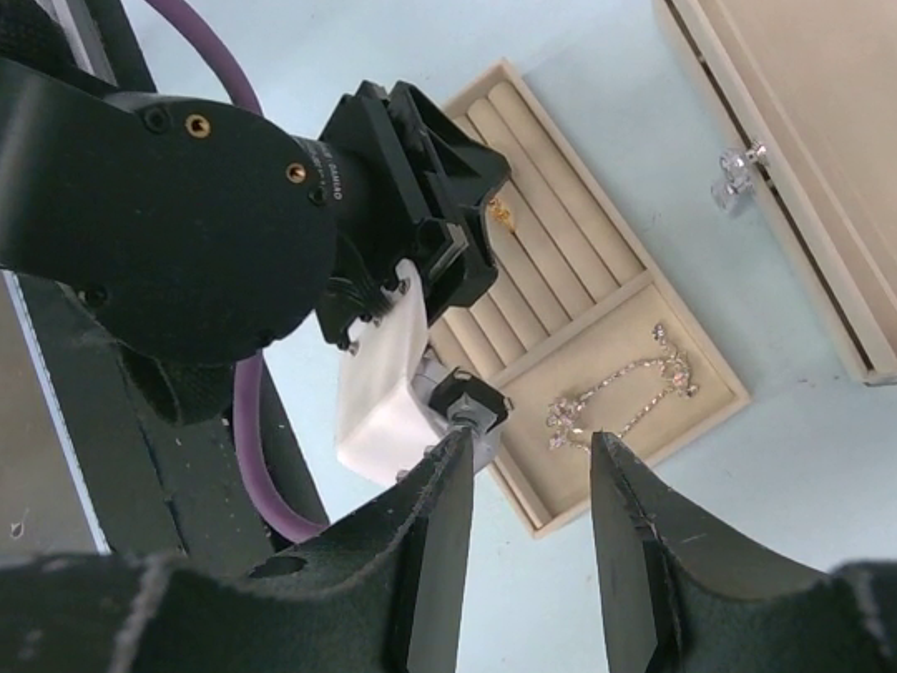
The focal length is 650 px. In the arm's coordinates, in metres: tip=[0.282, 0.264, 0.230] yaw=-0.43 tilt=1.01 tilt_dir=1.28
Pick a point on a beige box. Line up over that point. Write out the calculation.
Beige box: pixel (573, 306)
Spot straight below the gripper: (624, 438)
Error right in the picture ≈ -0.024 m
Error up in the picture ≈ 0.072 m
Picture right, in the arm's axes = (cos(yaw), sin(yaw)) = (cos(-0.43), sin(-0.43)) = (0.909, -0.417)
Picture up, in the arm's axes = (-sin(yaw), cos(yaw)) = (0.417, 0.909)
Move = error right * picture right + error up * picture up = -0.024 * (0.909, -0.417) + 0.072 * (0.417, 0.909) = (0.008, 0.075) m
New position = tip + move = (0.282, 0.264) + (0.008, 0.075) = (0.290, 0.339) m
Distance to move = sqrt(0.008^2 + 0.075^2) = 0.075 m
Lined up already (within 0.02 m)? 0.075 >= 0.02, so no
